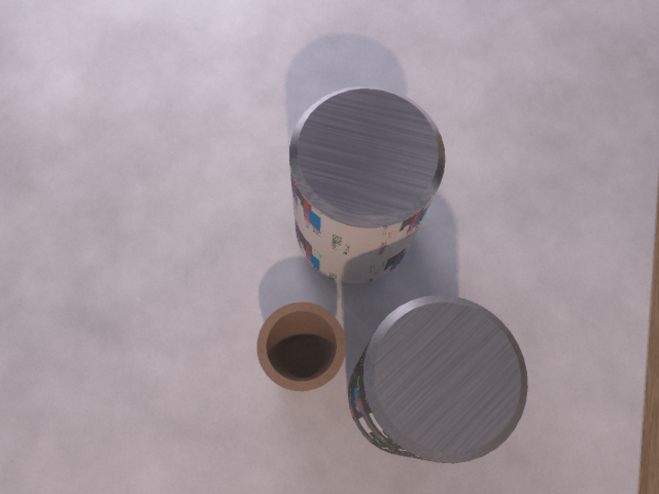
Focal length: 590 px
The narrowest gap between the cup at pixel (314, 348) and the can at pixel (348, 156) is 2.7 centimeters.
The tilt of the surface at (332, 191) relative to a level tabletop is 0°.
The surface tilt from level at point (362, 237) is 90°.
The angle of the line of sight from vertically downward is 18°.
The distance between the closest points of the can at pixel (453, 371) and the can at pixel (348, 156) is 3.8 centimeters.
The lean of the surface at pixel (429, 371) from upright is 90°.
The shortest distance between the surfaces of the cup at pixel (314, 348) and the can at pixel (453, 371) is 0.7 centimeters.
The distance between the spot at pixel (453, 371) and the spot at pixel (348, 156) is 10.7 centimeters.
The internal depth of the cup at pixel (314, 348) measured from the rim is 4.4 centimeters.
